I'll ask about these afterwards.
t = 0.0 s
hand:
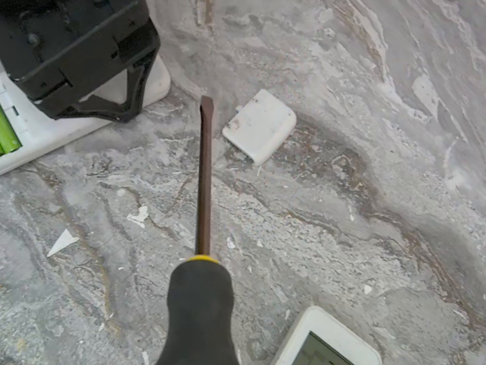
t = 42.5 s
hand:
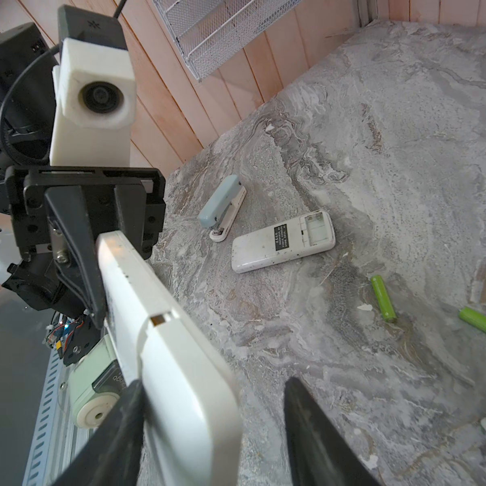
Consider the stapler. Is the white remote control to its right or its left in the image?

right

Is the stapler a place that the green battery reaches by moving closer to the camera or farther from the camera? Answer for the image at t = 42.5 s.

farther

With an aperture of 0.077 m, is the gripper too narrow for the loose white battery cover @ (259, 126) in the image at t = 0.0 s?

nope

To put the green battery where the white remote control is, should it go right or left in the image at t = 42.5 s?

left

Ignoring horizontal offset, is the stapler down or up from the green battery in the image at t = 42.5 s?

up

